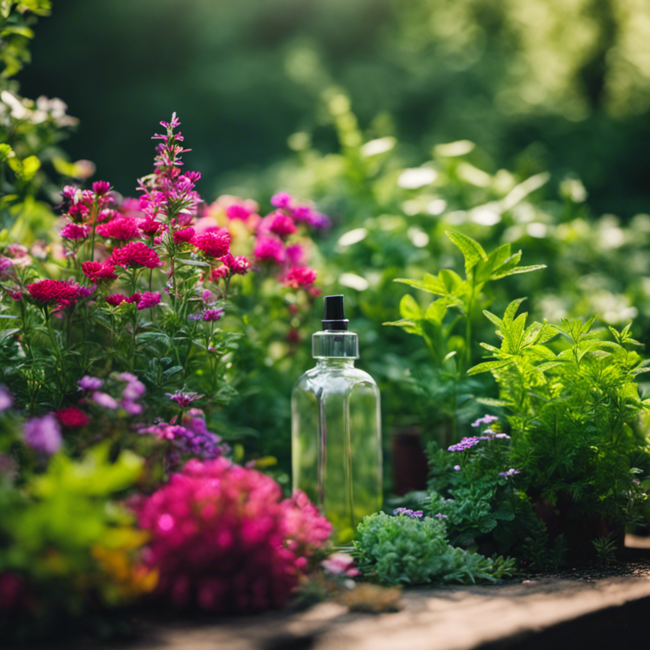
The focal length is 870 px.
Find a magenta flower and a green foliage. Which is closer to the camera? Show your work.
Magenta flower: at (227, 537), depth ≈ 47.5 cm
Green foliage: at (419, 553), depth ≈ 55.8 cm
Comparison: 47.5 < 55.8
Answer: magenta flower
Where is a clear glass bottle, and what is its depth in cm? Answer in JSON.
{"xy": [338, 428], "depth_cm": 63.0}
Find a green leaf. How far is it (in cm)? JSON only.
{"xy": [489, 366], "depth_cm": 59.5}
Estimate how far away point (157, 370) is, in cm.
60.5
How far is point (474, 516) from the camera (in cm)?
59.8
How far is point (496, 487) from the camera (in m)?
0.610
